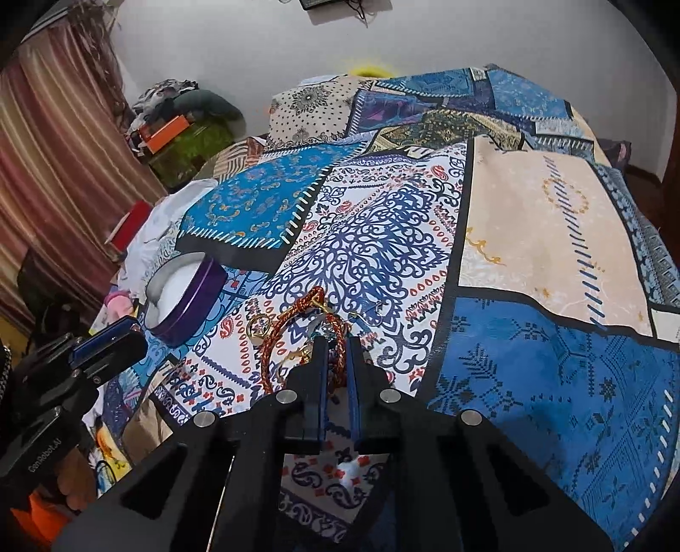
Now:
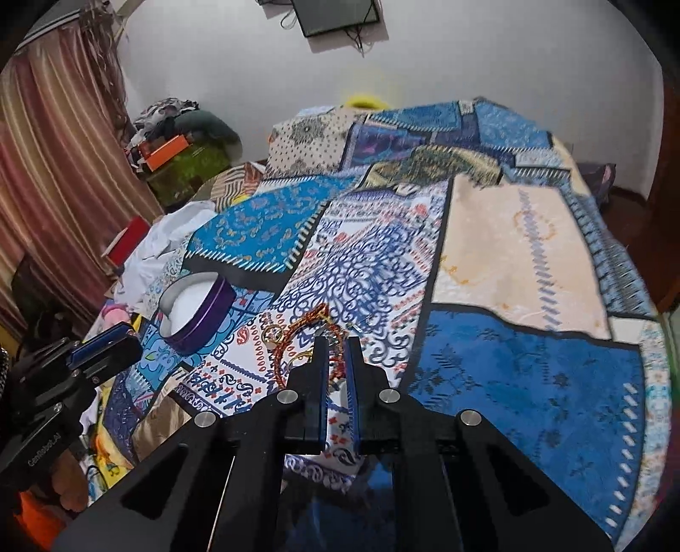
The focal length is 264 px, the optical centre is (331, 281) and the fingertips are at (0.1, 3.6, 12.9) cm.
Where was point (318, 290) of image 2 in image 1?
[314, 270]
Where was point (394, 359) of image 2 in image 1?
[410, 362]
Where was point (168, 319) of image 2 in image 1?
[156, 307]
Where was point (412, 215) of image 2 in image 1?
[429, 178]
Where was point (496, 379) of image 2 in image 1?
[539, 392]
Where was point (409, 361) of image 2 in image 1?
[428, 366]
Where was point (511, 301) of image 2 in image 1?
[550, 286]
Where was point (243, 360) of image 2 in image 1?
[225, 358]
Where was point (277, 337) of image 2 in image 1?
[264, 330]
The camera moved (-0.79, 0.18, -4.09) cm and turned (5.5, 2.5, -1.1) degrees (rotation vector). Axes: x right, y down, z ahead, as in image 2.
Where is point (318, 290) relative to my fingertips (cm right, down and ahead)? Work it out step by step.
Same point in image 1: (314, 270)
Lens distortion: small
Without the rotation = (314, 270) rotated by (-5.5, -2.5, 1.1) degrees = (302, 295)
Disparity in x = 302 - 318 = -16 px
Pixels from centre = 302 - 331 = -29 px
Depth = (focal length × move right - pixels from centre × move ahead) / disparity = (264 × (-0.79) - (-29) × (-4.09)) / (-16) = (-208.56 - 118.61) / (-16) = -327.17 / (-16) = 20.4 cm
Right of the camera = (x - centre x) × depth / focal length = (318 - 331) × 20.4 / 264 = -1.0 cm
Down from the camera = (y - centre y) × depth / focal length = (290 - 281) × 20.4 / 264 = 0.7 cm
Offset = (right, down, depth) - fingertips = (-1.0, 0.7, 20.4) - (0.1, 3.6, 12.9) = (-1.1, -2.9, 7.5) cm
Would closing now pinch that exact spot? no
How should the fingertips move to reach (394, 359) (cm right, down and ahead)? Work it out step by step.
Same point in image 1: (410, 362)
Lens distortion: small
Without the rotation = (410, 362) rotated by (-5.5, -2.5, 1.1) degrees = (398, 391)
Disparity in y = 391 - 359 = 32 px
Pixels from centre = 391 - 281 = 110 px
Depth = (focal length × move down - pixels from centre × move ahead) / disparity = (264 × 0.18 - 110 × (-4.09)) / 32 = (47.52 - (-449.9)) / 32 = 497.42 / 32 = 15.5 cm
Right of the camera ≈ 3.9 cm
Down from the camera ≈ 4.9 cm
Offset = (right, down, depth) - fingertips = (3.9, 4.9, 15.5) - (0.1, 3.6, 12.9) = (3.8, 1.3, 2.6) cm
Would closing now pinch that exact spot? no
